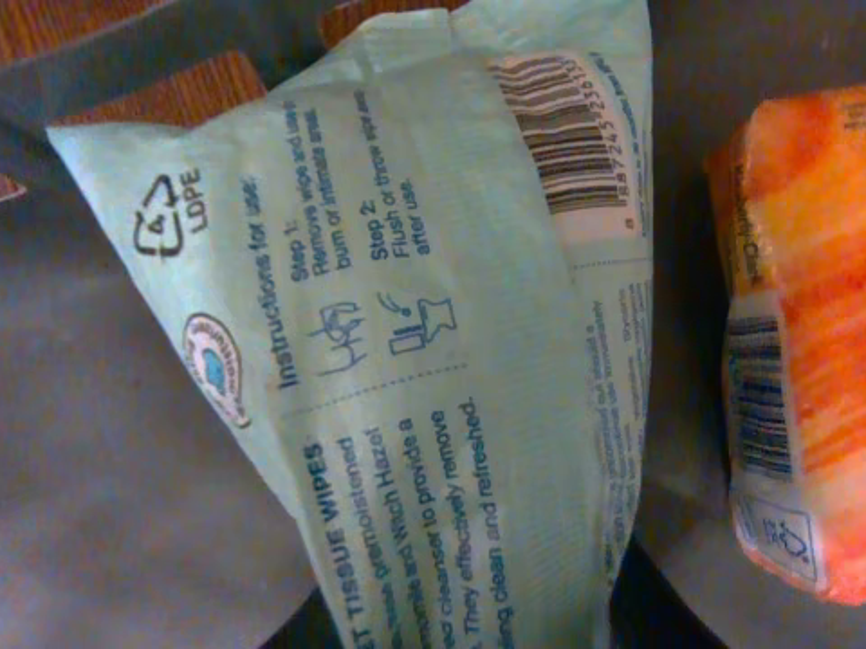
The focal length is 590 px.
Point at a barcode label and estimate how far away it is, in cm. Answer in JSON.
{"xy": [753, 332], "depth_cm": 8.6}
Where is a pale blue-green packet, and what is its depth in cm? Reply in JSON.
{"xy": [379, 237], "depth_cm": 6.3}
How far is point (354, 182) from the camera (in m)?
0.064
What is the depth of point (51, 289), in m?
0.098
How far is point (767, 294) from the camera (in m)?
0.083
